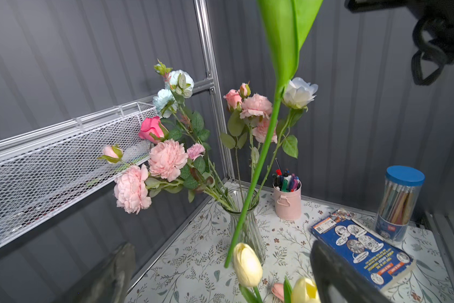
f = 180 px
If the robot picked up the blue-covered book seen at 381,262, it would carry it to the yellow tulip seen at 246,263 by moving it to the left in the frame.
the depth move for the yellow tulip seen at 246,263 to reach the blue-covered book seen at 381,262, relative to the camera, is farther
